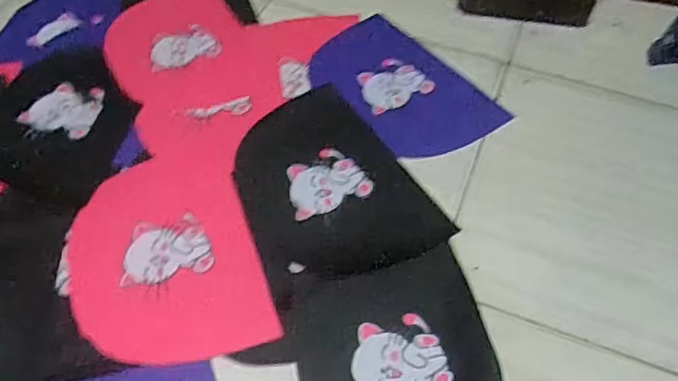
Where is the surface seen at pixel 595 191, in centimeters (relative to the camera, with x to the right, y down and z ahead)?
(31.9, 0.1, 70.6)

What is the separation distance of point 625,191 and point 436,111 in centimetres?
26.4

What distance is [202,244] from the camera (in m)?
0.672

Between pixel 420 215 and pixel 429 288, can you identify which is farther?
pixel 420 215

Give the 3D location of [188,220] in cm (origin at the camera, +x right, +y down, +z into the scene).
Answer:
(-18.2, 3.7, 68.9)

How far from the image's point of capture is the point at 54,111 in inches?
31.12

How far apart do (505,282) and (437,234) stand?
0.316 ft

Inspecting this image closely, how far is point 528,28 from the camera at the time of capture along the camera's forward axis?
0.908 meters

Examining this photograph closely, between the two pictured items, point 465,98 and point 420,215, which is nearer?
point 420,215

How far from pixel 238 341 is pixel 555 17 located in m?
0.696

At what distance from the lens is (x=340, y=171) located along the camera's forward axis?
2.400 ft

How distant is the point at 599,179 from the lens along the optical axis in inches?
28.01

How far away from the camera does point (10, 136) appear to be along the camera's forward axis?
0.768 meters

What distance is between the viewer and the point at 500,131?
2.550 feet

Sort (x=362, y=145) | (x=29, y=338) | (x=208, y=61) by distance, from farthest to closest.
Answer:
(x=208, y=61)
(x=362, y=145)
(x=29, y=338)

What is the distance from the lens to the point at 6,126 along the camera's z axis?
775 mm

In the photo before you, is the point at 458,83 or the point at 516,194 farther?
the point at 458,83

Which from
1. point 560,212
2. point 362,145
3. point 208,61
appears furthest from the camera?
point 208,61

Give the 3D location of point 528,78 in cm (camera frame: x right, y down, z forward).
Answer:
(28.0, -16.5, 83.8)

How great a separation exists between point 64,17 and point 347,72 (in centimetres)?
47.3

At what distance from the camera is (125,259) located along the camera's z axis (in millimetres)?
656

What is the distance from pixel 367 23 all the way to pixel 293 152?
11.79 inches

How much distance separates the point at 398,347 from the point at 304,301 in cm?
11.4
